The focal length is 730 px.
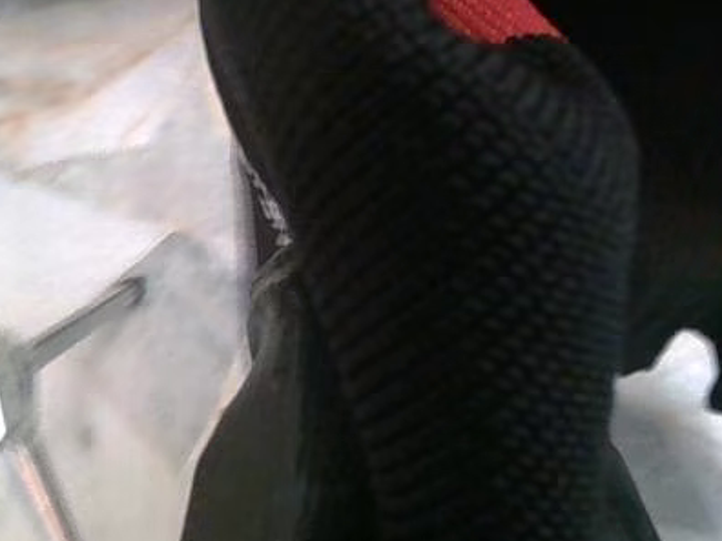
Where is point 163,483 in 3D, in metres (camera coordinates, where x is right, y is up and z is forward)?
(-0.190, -0.204, 0.697)

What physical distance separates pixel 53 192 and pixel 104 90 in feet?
0.567

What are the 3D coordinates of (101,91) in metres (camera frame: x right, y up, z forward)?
(-0.351, 0.241, 0.964)

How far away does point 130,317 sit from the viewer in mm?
791

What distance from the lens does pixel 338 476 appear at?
6.1cm

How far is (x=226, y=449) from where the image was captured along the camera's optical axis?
2.72 inches

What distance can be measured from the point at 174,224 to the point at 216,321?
14.3 cm

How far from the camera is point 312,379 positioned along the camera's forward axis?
0.064 metres

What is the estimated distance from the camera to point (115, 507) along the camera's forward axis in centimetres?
68.6

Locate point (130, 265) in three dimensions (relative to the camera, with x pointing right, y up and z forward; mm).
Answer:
(-264, 6, 826)

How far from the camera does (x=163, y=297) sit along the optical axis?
803 mm

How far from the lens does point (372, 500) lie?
2.43 inches

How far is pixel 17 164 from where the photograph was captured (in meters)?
0.904

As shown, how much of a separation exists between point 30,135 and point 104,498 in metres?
0.497

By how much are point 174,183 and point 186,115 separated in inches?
4.33

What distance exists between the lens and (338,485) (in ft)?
0.199
